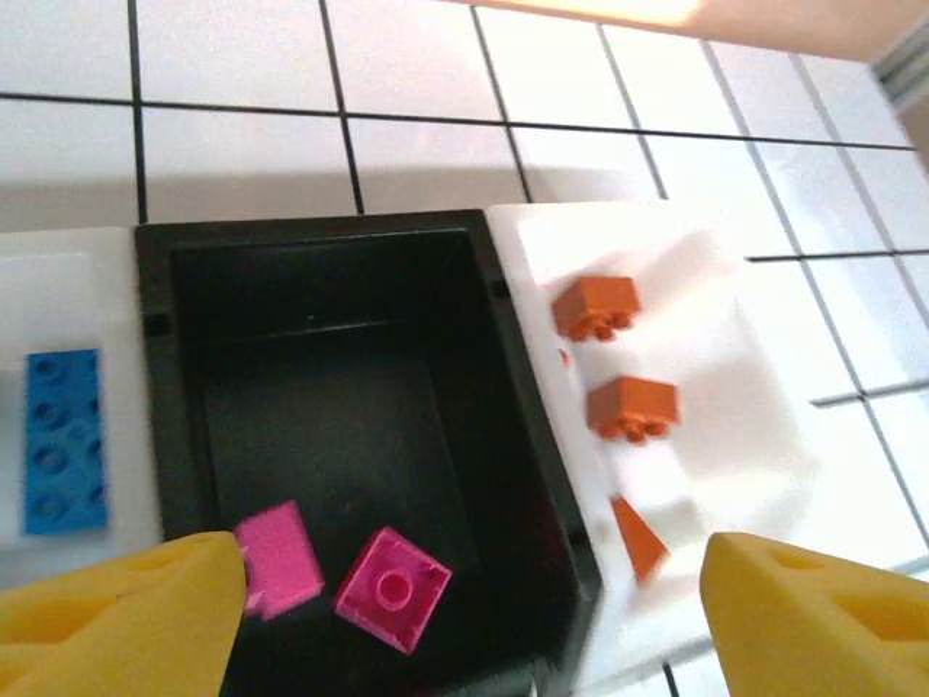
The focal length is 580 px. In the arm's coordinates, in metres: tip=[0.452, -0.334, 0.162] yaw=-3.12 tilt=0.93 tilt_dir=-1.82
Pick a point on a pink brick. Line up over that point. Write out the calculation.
Pink brick: at (395, 584)
Spot straight below the gripper: (345, 585)
Gap right in the picture ≈ 0.018 m
Gap up in the picture ≈ 0.001 m
Picture right, in the arm's axes = (cos(yaw), sin(yaw)) = (cos(-3.12), sin(-3.12)) = (-1.000, -0.022)
Picture up, in the arm's axes = (-sin(yaw), cos(yaw)) = (0.022, -1.000)
Move = gap right * picture right + gap up * picture up = 0.018 * (-1.000, -0.022) + 0.001 * (0.022, -1.000) = (-0.018, -0.001) m
Goal = tip + move = (0.452, -0.334) + (-0.018, -0.001) = (0.434, -0.335) m
Distance to move = sqrt((-0.018)^2 + (-0.001)^2) = 0.018 m
Lined up to begin with (within 0.02 m)? 0.018 < 0.02, so yes
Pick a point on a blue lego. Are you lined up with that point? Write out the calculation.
Blue lego: at (66, 482)
Spot straight below the gripper: (345, 585)
Gap right in the picture ≈ -0.096 m
Gap up in the picture ≈ 0.031 m
Picture right, in the arm's axes = (cos(yaw), sin(yaw)) = (cos(-3.12), sin(-3.12)) = (-1.000, -0.022)
Picture up, in the arm's axes = (-sin(yaw), cos(yaw)) = (0.022, -1.000)
Move = gap right * picture right + gap up * picture up = -0.096 * (-1.000, -0.022) + 0.031 * (0.022, -1.000) = (0.097, -0.029) m
Goal = tip + move = (0.452, -0.334) + (0.097, -0.029) = (0.549, -0.363) m
Distance to move = sqrt(0.097^2 + (-0.029)^2) = 0.101 m
Lined up (within 0.02 m)? 0.101 >= 0.02, so no
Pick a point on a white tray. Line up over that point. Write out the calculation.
White tray: at (736, 468)
Spot straight below the gripper: (345, 585)
Gap right in the picture ≈ 0.171 m
Gap up in the picture ≈ 0.051 m
Picture right, in the arm's axes = (cos(yaw), sin(yaw)) = (cos(-3.12), sin(-3.12)) = (-1.000, -0.022)
Picture up, in the arm's axes = (-sin(yaw), cos(yaw)) = (0.022, -1.000)
Move = gap right * picture right + gap up * picture up = 0.171 * (-1.000, -0.022) + 0.051 * (0.022, -1.000) = (-0.170, -0.055) m
Goal = tip + move = (0.452, -0.334) + (-0.170, -0.055) = (0.282, -0.389) m
Distance to move = sqrt((-0.170)^2 + (-0.055)^2) = 0.179 m
Lined up to begin with (within 0.02 m)? 0.179 >= 0.02, so no
